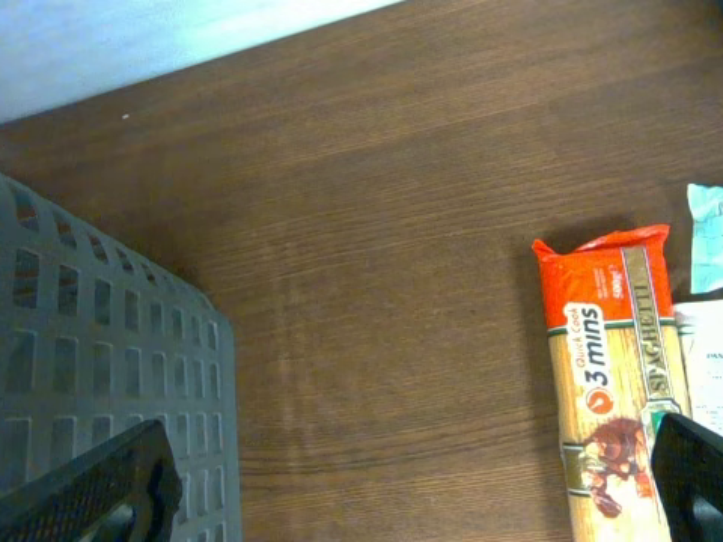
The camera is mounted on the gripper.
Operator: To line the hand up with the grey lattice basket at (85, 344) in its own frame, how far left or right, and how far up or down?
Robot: Go 15.8 cm left and 6.1 cm down.
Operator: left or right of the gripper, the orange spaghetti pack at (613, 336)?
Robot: It's right for the orange spaghetti pack at (613, 336).
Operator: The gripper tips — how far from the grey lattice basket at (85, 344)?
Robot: 20.9 cm, roughly.
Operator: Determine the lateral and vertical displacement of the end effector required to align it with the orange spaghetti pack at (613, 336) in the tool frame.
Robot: It's 13.1 cm right and 10.8 cm down.
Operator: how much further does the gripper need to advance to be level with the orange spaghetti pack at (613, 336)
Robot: 20.1 cm forward.
